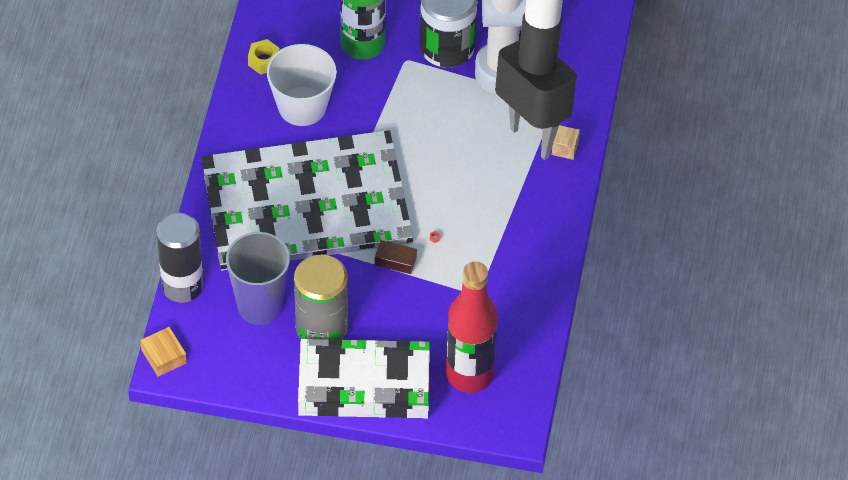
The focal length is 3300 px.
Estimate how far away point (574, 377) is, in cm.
519.4
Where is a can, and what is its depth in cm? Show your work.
Pixel: (321, 298)
Edge pixels: (295, 297), (347, 297)
Apparent span = 347 − 295 = 52 px
Real span ≈ 6.4 cm
Depth = focal length × real span ÷ apparent span = 3300 × 6.4 ÷ 52 = 406.2 cm
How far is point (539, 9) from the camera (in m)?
3.733
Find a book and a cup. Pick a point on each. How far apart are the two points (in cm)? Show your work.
Book: at (310, 195), depth ≈ 426.5 cm
Cup: at (301, 82), depth ≈ 436.8 cm
Gap across the image ≈ 15.2 cm
Depth gap = 436.8 − 426.5 = 10.3 cm
Total distance = √(gap across the image² + depth gap²) = √(15.2² + 10.3²) = 18.4 cm
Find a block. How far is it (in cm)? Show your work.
Pixel: (163, 351)
Edge pixels: (154, 334), (172, 369)
Apparent span = √((172 − 154)² + (369 − 334)²) = 39 px
Real span ≈ 5.0 cm
Depth = focal length × real span ÷ apparent span = 3300 × 5.0 ÷ 39 = 423.1 cm
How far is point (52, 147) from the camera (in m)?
5.422
